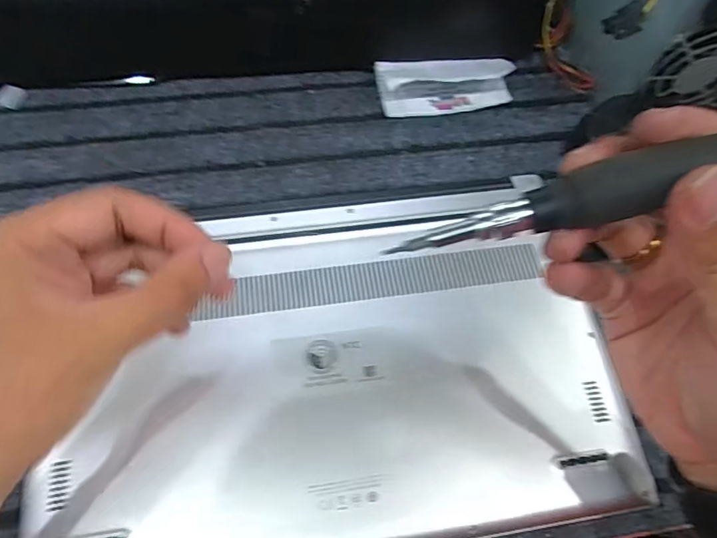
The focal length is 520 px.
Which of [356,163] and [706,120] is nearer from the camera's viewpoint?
[706,120]

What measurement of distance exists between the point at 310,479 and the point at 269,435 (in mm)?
31

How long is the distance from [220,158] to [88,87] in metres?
0.12

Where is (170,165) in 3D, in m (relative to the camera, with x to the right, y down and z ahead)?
(-0.135, -0.074, 0.369)

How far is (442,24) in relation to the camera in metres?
0.40

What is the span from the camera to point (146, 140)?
0.38m

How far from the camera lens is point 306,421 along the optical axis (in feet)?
0.90

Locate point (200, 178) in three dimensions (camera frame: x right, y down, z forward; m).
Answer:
(-0.112, -0.065, 0.366)

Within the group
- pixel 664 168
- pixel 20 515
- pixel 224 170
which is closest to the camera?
pixel 664 168

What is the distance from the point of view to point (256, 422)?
0.27 m

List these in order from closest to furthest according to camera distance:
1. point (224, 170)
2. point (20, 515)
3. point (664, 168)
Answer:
point (664, 168)
point (20, 515)
point (224, 170)

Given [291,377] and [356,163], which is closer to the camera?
[291,377]

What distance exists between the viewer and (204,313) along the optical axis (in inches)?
11.58

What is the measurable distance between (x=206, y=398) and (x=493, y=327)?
0.17 m

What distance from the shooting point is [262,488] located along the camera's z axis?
0.26 m

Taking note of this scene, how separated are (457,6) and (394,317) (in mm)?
247

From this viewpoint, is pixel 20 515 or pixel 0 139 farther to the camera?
pixel 0 139

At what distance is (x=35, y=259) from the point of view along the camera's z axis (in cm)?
18.5

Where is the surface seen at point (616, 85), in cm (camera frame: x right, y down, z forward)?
(18.7, -13.3, 37.4)

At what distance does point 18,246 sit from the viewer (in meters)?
0.18

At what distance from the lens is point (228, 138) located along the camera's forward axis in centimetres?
38.3

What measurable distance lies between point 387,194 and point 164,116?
0.589 ft

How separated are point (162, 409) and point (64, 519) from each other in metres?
0.07
